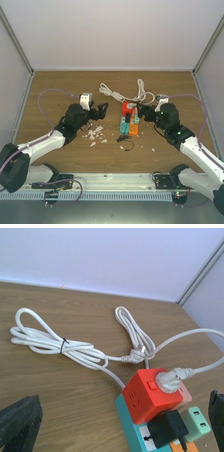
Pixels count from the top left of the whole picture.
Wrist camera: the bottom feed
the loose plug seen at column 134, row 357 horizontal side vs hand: Right.
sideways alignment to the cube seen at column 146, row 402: Right 1.2 inches.
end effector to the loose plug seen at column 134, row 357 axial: 10.6 inches.
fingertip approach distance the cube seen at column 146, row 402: 4.7 inches.
